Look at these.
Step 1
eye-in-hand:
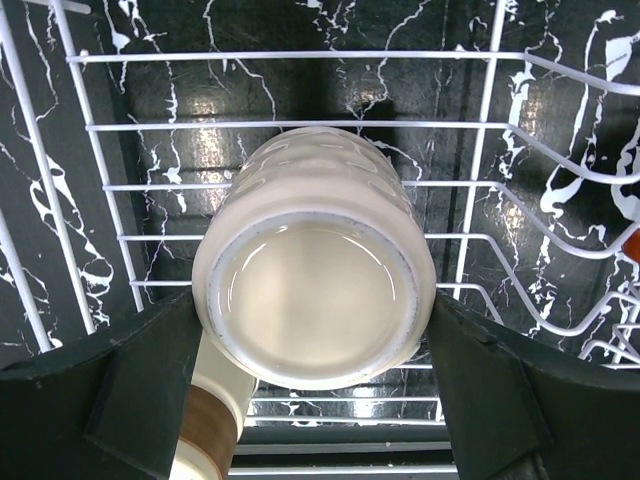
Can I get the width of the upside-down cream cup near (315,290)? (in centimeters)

7.7

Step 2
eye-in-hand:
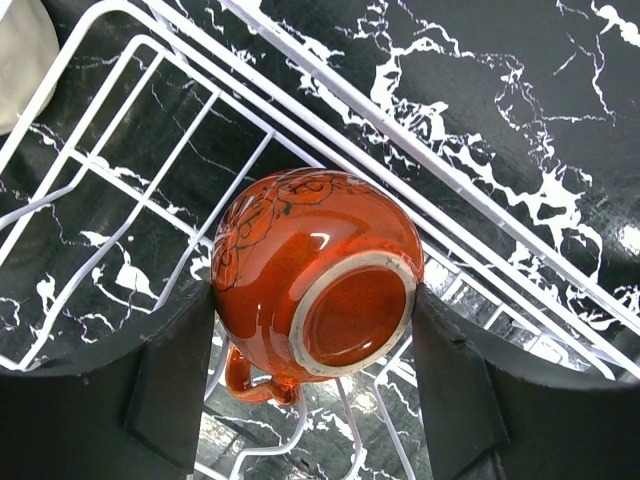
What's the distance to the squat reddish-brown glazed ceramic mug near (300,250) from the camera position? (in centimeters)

12.0

